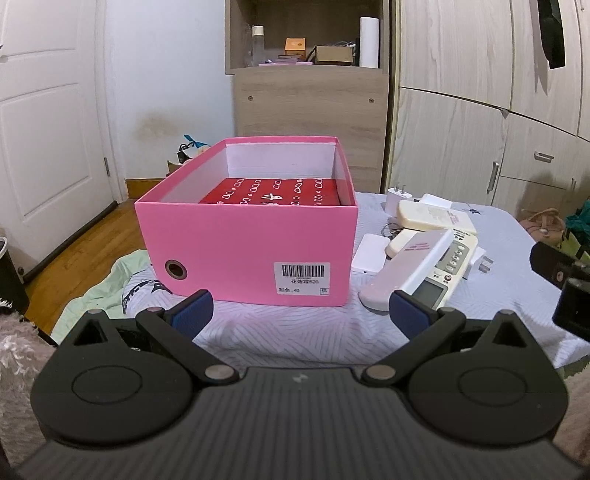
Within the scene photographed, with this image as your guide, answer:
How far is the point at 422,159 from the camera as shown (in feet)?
2.38

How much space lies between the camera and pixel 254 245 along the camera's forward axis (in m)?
0.23

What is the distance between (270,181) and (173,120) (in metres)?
0.99

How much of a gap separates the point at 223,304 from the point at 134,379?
0.723 ft

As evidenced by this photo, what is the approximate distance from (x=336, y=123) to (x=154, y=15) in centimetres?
109.0

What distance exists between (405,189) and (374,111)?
251 mm

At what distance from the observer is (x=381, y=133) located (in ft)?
2.42

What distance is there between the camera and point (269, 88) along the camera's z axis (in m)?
0.72

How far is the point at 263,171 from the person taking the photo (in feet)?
1.60

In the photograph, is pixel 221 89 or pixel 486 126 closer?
pixel 486 126

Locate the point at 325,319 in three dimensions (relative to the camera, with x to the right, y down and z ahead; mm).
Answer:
(26, 86, 245)

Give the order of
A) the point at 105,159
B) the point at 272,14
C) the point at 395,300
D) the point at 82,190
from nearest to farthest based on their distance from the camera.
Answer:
the point at 395,300 → the point at 272,14 → the point at 82,190 → the point at 105,159

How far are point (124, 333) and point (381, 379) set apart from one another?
0.09m

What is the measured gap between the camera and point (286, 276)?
0.24m

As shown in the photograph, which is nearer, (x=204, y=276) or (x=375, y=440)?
(x=375, y=440)

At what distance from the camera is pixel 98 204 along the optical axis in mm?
1163

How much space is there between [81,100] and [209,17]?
2.371 ft

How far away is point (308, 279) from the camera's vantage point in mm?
242

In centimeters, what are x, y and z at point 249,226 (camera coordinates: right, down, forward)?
(-3.8, -0.1, 21.9)

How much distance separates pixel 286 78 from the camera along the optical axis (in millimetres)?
703

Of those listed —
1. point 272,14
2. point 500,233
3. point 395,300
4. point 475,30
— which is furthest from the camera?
point 272,14

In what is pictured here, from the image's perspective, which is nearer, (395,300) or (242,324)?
(395,300)

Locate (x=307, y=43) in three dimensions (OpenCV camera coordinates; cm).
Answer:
(4.0, -68.6, 86.1)
